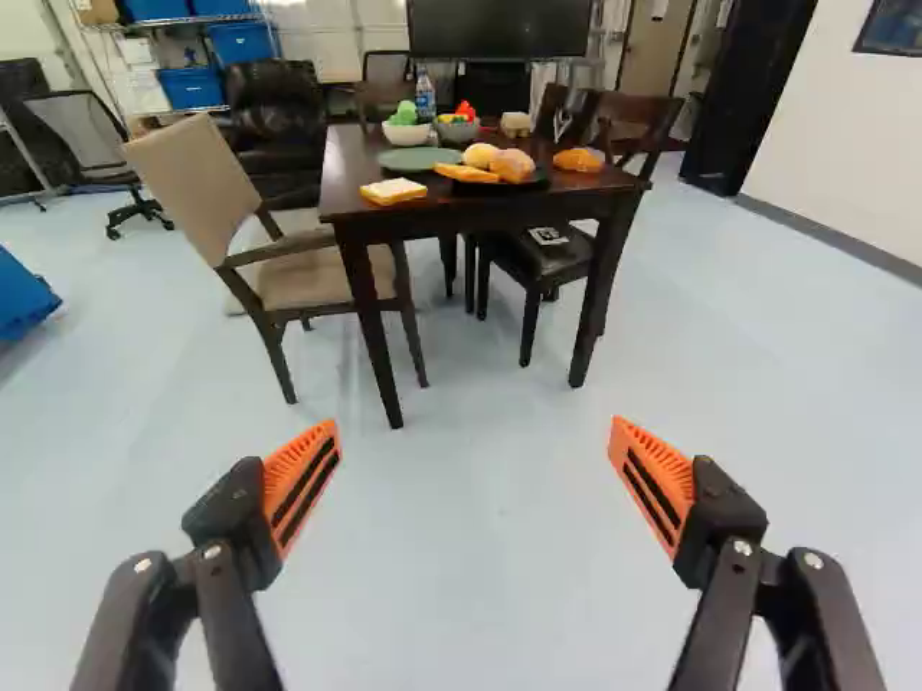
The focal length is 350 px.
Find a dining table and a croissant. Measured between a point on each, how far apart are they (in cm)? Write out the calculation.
Dining table: pixel (343, 170), depth ≈ 92.6 cm
Croissant: pixel (579, 159), depth ≈ 90.8 cm
Offset in the image plane ≈ 63.1 cm
Depth offset = 92.6 - 90.8 = 1.8 cm
Total distance = √(offset in the image plane² + depth offset²) = √(63.1² + 1.8²) = 63.1 cm
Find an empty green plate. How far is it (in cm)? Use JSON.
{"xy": [421, 159], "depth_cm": 97.6}
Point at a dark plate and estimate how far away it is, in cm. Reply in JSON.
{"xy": [540, 180], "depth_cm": 82.9}
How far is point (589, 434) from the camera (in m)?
1.16
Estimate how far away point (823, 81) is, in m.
2.17
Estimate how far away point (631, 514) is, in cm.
96.0
